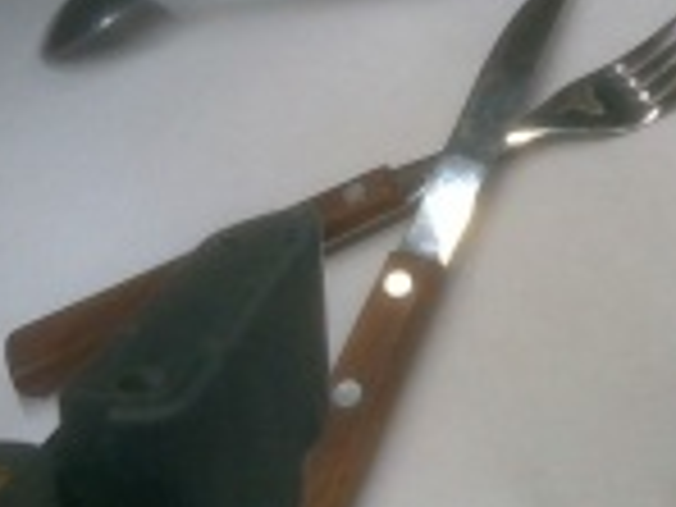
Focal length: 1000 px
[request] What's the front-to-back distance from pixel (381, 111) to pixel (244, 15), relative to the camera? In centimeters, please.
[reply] 4.4 centimetres
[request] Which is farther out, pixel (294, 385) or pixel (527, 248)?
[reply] Pixel (527, 248)
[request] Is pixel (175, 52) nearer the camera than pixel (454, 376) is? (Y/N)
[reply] N
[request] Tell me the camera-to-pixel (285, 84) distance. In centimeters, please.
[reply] 29.2 centimetres
